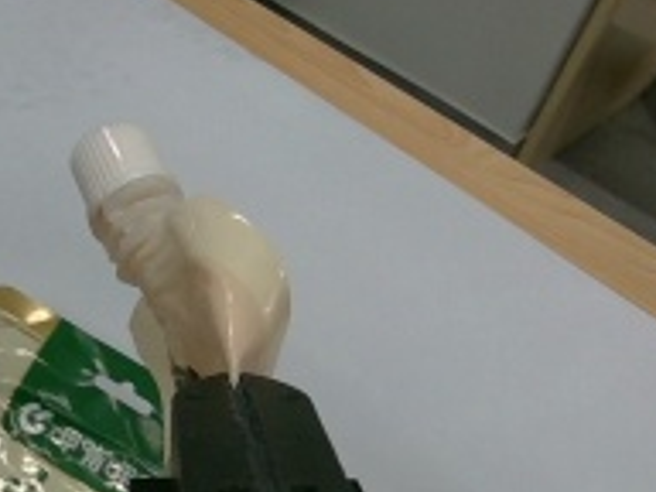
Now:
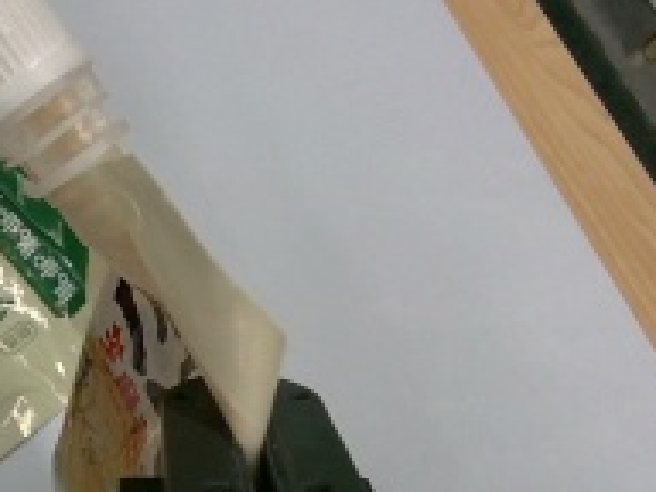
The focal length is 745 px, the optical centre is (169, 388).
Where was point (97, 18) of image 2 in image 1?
[82, 233]
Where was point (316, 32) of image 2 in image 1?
[287, 192]
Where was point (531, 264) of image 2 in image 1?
[585, 334]
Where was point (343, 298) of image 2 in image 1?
[427, 420]
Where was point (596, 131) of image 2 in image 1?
[566, 209]
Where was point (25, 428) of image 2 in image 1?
out of view
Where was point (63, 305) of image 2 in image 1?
out of view
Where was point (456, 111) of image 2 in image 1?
[443, 222]
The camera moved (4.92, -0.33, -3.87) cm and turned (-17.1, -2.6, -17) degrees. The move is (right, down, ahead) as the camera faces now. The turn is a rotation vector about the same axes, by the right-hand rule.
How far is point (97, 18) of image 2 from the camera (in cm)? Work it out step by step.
Same point in image 1: (82, 233)
Lens distortion: small
Corrected for the turn = (82, 233) rotated by (17.1, 2.6, 17) degrees = (198, -35)
Parallax in x = 198 - 97 = 101 px
Pixels from centre = 198 - 169 = 29 px
Depth = (focal length * move right - pixels from centre * move ahead) / parallax = (745 * 4.92 - 29 * (-3.87)) / 101 = (3665.4 - (-112.23)) / 101 = 3777.63 / 101 = 37.4 cm
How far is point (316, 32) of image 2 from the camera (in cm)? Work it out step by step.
Same point in image 1: (287, 192)
Lens distortion: small
Corrected for the turn = (287, 192) rotated by (17.1, 2.6, 17) degrees = (435, -17)
Parallax in x = 435 - 316 = 119 px
Pixels from centre = 435 - 169 = 266 px
Depth = (focal length * move right - pixels from centre * move ahead) / parallax = (745 * 4.92 - 266 * (-3.87)) / 119 = (3665.4 - (-1029.42)) / 119 = 4694.82 / 119 = 39.5 cm
